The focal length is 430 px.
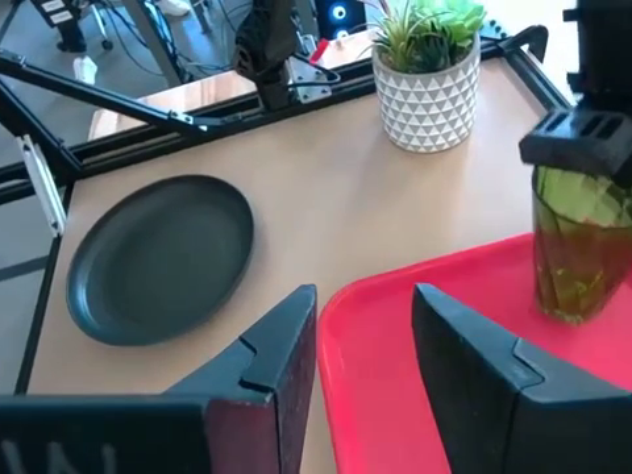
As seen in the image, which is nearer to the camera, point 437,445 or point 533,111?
point 437,445

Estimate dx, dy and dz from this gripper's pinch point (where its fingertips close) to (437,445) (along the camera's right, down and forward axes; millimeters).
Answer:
(95, 169, 271)

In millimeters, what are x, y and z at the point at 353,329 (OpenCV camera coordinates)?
(40, 99, 458)

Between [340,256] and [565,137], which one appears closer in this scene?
[565,137]

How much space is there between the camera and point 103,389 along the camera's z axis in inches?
19.47

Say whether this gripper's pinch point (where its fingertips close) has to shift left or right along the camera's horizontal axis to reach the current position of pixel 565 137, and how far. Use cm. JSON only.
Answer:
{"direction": "right", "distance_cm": 13.1}

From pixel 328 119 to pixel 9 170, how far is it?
0.569 meters

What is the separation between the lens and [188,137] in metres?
0.715

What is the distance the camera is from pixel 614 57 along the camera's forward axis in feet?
0.812

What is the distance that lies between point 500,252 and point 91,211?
1.961ft

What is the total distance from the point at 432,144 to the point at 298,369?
1.792ft

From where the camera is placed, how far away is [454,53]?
493 mm

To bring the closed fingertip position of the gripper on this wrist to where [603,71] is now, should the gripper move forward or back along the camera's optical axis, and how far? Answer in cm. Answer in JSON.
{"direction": "forward", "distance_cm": 14.8}

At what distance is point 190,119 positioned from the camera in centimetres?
70.1

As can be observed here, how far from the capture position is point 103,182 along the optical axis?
0.719m

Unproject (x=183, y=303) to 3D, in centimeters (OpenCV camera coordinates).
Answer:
(-15.9, 8.0, 52.5)

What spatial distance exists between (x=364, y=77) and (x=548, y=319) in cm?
48.0

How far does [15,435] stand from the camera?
0.119ft

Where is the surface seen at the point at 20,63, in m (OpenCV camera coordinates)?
(-0.389, -0.228, 0.576)

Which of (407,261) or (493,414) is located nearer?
(493,414)

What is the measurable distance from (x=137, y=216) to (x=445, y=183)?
1.415 ft

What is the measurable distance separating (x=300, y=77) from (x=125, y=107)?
27.4cm

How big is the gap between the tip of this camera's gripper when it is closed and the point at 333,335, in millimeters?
355

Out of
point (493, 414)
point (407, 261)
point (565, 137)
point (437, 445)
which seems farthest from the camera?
point (407, 261)

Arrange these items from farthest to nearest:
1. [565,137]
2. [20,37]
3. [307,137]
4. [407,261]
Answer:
[20,37], [307,137], [407,261], [565,137]

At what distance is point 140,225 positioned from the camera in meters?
0.619

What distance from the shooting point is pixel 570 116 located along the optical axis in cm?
26.0
